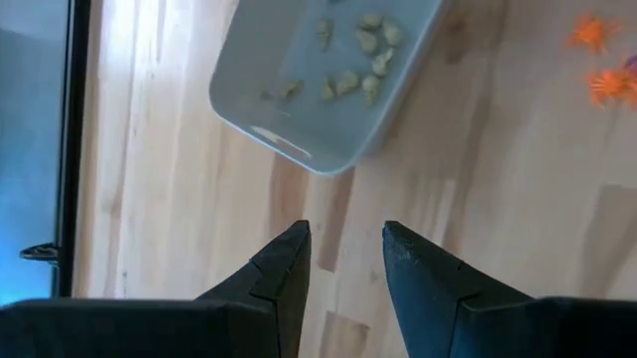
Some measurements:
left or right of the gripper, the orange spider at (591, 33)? right
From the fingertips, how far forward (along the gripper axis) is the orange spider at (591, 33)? about 15 cm
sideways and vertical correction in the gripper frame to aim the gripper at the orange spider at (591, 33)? right: 18 cm, up: 8 cm
